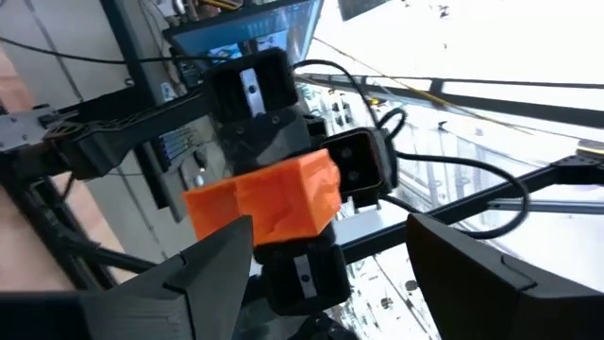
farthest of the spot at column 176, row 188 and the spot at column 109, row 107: The spot at column 176, row 188.
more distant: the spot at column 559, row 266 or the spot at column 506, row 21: The spot at column 559, row 266.
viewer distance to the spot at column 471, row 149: 2.80 m.
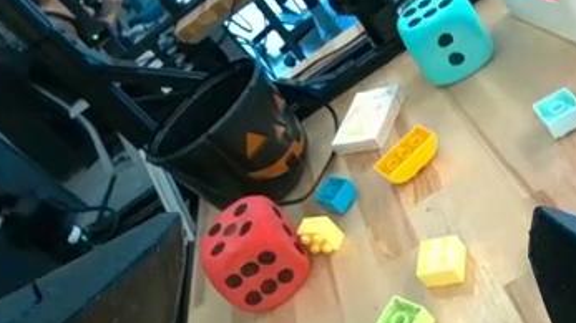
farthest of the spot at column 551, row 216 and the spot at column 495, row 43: The spot at column 495, row 43.
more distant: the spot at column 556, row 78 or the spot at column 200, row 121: The spot at column 200, row 121.
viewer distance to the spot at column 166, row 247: 0.10 m.
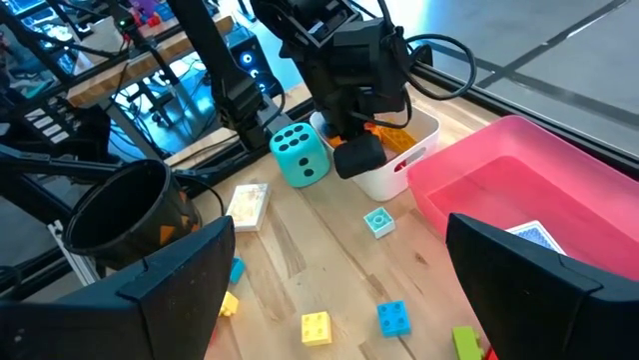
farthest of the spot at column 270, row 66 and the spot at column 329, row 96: The spot at column 270, row 66.
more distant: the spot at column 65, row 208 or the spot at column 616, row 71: The spot at column 616, row 71.
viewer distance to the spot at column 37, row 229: 2.30 m.
